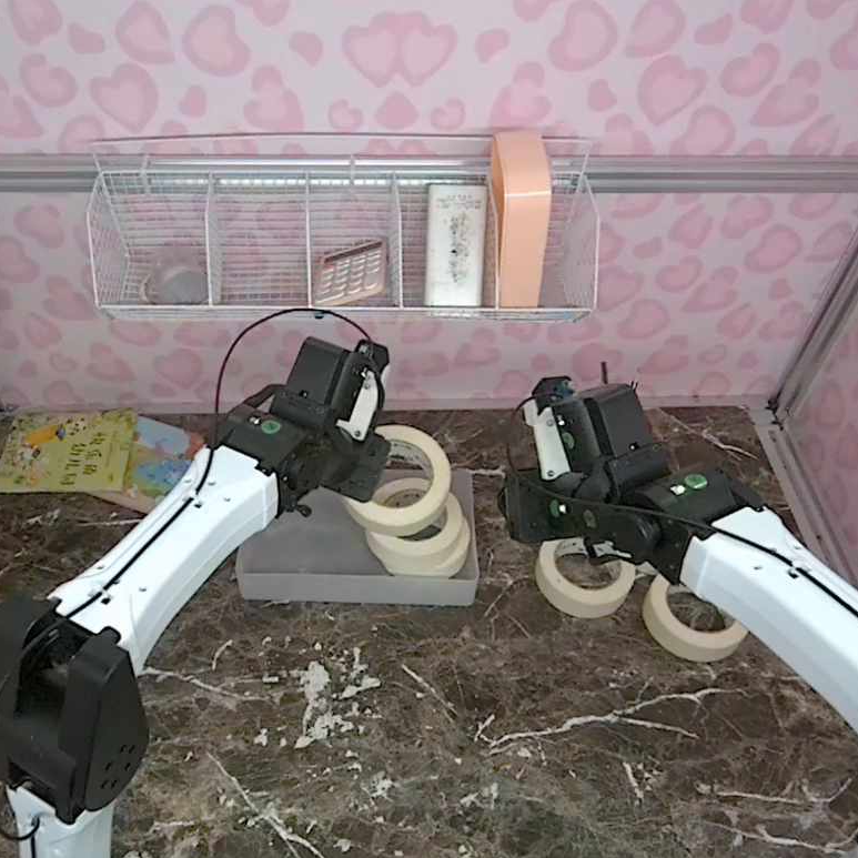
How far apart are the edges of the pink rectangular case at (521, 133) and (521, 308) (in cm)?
18.1
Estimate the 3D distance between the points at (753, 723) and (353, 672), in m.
0.448
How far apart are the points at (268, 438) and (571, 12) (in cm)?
58.8
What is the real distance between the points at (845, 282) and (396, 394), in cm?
61.6
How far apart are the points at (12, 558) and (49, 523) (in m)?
0.068
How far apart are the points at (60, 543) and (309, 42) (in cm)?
67.8
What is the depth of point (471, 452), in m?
1.185
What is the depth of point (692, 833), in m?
0.850
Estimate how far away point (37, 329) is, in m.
1.163
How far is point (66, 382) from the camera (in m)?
1.240
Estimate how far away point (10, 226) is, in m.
1.046
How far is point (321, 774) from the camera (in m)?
0.891
